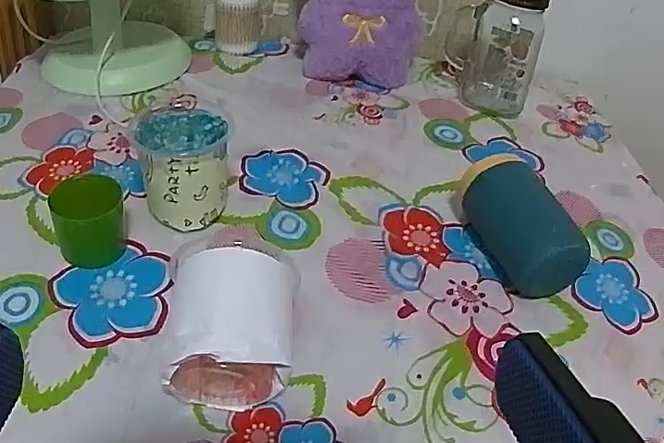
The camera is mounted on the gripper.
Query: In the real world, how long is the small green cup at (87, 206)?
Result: roughly 0.067 m
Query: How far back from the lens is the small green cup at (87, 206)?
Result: roughly 0.392 m
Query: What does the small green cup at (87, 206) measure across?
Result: roughly 0.047 m
